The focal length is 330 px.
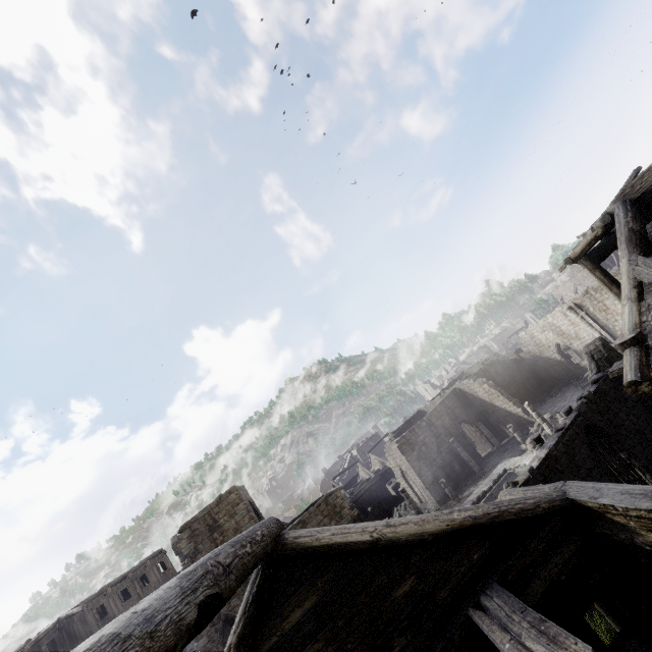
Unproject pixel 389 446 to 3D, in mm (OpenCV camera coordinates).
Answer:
(6744, 12787, 34531)

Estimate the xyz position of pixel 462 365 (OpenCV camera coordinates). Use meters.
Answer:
(33.01, 9.52, 79.12)

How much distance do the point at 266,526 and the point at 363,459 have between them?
63275 mm

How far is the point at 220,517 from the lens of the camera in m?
21.7

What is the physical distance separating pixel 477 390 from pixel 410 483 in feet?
40.6

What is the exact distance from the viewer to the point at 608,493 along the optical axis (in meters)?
4.80

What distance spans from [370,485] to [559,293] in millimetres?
53932

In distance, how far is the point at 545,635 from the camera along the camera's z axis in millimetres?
3635

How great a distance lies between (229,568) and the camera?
123 inches

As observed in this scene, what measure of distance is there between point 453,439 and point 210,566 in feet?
105

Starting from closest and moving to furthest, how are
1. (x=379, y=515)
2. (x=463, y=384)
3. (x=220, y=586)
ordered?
(x=220, y=586) → (x=463, y=384) → (x=379, y=515)

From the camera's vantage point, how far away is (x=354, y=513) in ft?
77.3

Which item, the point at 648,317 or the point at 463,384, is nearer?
the point at 648,317

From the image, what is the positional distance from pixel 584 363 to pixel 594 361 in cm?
2004

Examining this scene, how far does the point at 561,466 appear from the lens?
1391 centimetres

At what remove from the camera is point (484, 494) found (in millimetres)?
26141

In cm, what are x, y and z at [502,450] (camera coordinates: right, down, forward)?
(1688, 1192, 3112)

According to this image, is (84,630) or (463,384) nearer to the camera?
(84,630)

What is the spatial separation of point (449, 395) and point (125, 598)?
3839 centimetres

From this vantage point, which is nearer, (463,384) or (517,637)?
(517,637)

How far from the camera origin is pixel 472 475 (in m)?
32.2

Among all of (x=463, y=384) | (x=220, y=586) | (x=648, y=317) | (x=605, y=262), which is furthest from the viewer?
(x=605, y=262)

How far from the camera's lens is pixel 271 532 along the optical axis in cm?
487
